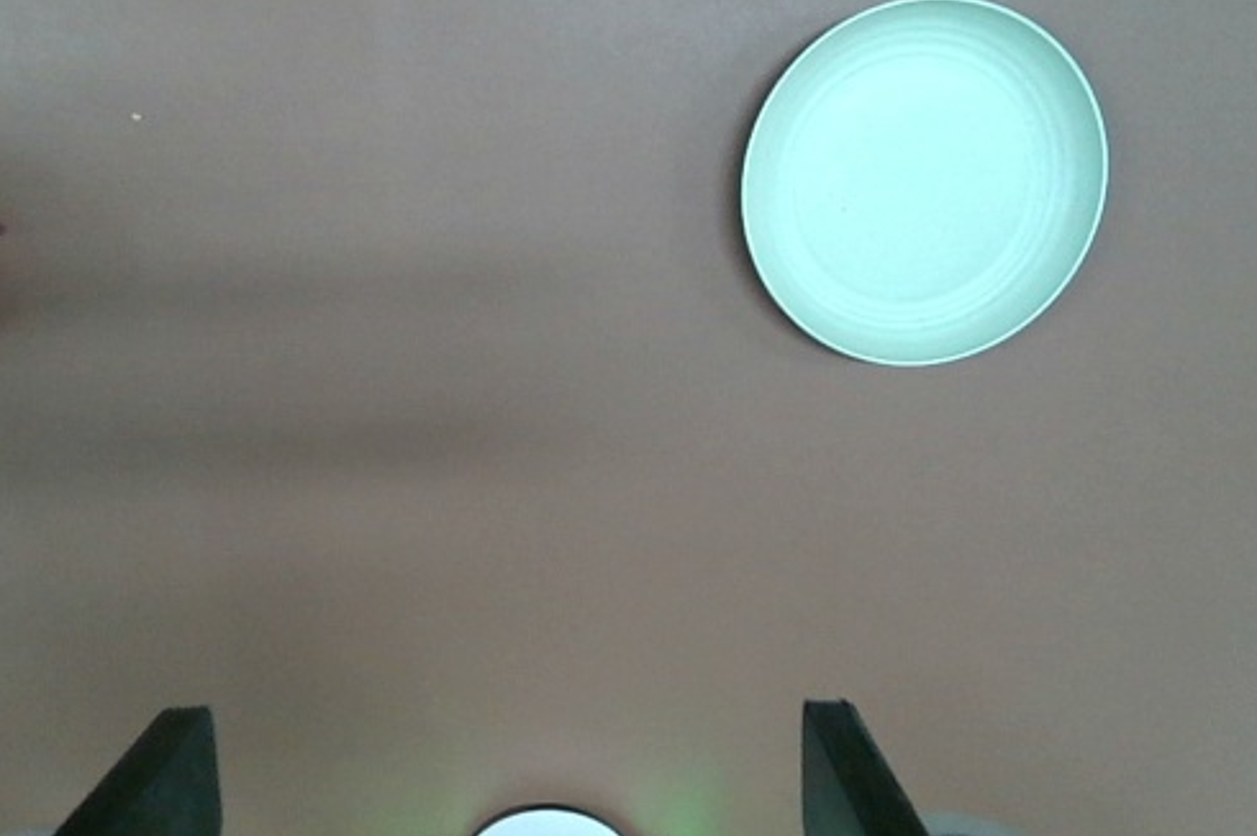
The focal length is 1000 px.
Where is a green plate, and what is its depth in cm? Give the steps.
Location: (924, 157)
Endpoints: (789, 314), (1057, 46)
Size in the image = √((1057 − 789)² + (314 − 46)²) = 379 px
Physical size ≈ 22.5 cm
Depth = focal length × physical size / size in the image = 1000 × 22.5 / 379 = 59.4 cm
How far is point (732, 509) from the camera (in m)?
0.687
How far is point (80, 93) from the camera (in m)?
0.617
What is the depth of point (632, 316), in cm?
65.2
